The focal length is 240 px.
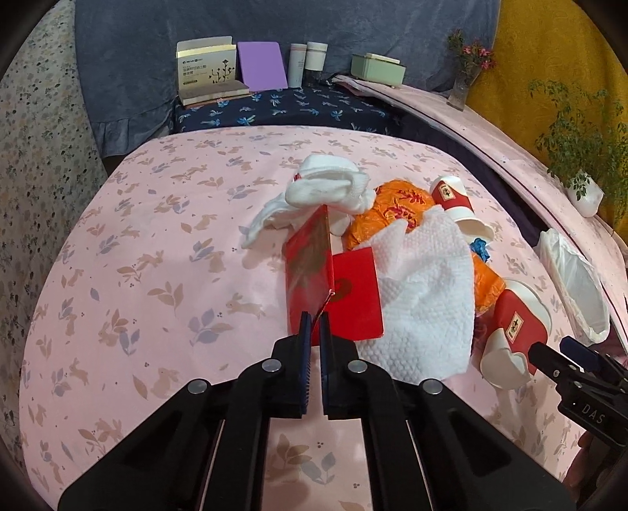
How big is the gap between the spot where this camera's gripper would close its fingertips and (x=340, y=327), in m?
0.018

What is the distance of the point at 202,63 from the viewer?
1.762 feet

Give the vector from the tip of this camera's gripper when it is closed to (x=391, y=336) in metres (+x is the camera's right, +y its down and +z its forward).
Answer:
(0.046, 0.014, 0.005)

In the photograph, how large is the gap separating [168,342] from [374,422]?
0.153 metres

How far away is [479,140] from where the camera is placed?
470mm

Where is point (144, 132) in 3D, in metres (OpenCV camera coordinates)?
(-0.574, -0.412, 0.583)

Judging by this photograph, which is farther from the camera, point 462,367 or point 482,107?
point 482,107

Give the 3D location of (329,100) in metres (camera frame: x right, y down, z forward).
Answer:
(0.050, -0.520, 0.691)

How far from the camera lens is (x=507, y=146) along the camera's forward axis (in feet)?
1.962

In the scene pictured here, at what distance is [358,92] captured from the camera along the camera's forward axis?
2.524 feet

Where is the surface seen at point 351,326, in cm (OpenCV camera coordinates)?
(2.1, 4.1, 13.4)

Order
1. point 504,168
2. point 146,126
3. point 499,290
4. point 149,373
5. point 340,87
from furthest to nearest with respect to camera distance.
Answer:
1. point 340,87
2. point 146,126
3. point 504,168
4. point 499,290
5. point 149,373

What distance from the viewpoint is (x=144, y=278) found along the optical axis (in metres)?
0.172

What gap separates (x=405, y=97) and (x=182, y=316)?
0.819 meters

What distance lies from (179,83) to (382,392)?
2.943 feet

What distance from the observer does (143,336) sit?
0.141 m

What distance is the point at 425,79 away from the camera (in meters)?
0.919

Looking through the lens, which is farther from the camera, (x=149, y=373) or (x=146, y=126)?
(x=146, y=126)

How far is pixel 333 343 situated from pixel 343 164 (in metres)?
0.218

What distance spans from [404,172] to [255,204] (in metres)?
0.233

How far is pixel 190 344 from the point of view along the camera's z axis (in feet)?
0.476

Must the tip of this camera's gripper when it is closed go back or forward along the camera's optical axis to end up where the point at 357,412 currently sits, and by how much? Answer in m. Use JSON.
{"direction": "back", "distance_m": 0.065}

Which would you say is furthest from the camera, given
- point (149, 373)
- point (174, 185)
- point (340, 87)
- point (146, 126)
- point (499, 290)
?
point (340, 87)

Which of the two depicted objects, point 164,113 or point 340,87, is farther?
point 340,87

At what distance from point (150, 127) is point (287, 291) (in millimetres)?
818

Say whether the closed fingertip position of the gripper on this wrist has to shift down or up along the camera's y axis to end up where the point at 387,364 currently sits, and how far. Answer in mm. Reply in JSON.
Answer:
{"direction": "down", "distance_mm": 31}

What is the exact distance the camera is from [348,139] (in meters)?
0.381
